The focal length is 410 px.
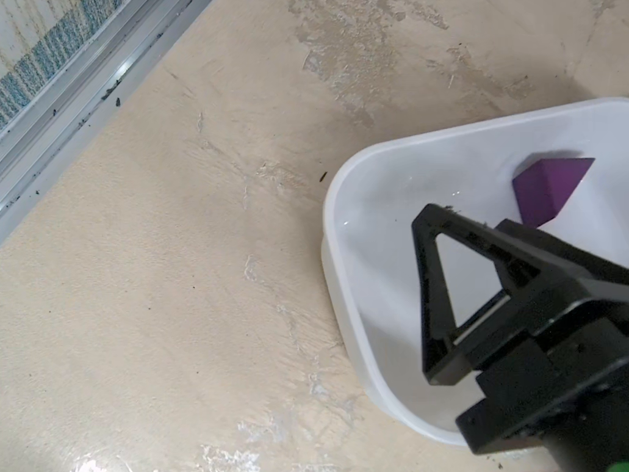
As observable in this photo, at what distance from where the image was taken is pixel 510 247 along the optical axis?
179 millimetres

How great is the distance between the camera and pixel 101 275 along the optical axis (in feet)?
0.84

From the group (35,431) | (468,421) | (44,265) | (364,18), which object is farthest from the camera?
(364,18)

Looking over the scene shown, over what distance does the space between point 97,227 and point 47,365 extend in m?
0.09

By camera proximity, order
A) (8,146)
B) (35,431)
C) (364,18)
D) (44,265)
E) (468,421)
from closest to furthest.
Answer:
1. (468,421)
2. (35,431)
3. (44,265)
4. (8,146)
5. (364,18)

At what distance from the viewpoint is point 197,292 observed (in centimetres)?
27.0

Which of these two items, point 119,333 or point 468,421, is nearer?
point 468,421

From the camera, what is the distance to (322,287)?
0.29 m

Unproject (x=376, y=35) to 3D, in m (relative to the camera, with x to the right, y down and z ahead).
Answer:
(0.044, -0.146, 0.349)

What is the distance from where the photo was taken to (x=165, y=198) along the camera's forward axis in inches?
11.02

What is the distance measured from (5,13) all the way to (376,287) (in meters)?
0.31

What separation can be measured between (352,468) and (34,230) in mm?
264

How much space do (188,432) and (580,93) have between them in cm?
38.6

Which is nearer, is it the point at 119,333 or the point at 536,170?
the point at 119,333

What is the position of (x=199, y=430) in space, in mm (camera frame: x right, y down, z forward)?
(-76, 119, 250)

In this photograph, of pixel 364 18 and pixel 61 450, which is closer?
pixel 61 450

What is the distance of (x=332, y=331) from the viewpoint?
28.6 cm

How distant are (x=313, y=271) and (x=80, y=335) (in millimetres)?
164

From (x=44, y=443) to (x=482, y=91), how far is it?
15.58 inches

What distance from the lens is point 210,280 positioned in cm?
27.4

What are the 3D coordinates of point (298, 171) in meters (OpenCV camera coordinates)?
(-0.015, -0.043, 0.308)

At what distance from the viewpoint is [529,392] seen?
0.15 m

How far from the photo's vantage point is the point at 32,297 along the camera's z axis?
0.798ft
